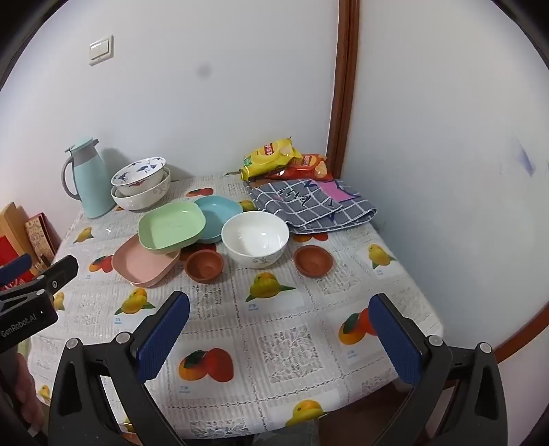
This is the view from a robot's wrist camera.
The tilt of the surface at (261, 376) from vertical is 90 deg.
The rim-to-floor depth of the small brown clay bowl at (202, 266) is 0.022m.
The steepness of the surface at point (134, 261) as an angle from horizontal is 6 deg.
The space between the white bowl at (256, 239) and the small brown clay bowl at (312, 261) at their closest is 0.019m.
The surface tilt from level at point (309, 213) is 4 deg.
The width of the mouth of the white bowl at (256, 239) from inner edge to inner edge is 0.115m.
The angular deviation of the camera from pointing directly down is 50 deg.
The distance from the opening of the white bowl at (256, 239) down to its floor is 0.048m.
